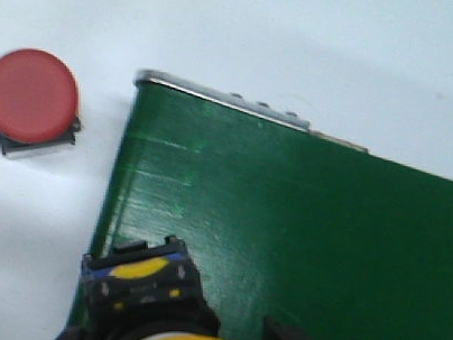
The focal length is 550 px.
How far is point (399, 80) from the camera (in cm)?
34.1
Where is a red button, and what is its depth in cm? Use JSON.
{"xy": [30, 94], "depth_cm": 22.2}
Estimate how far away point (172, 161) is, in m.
0.240
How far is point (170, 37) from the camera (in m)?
0.310
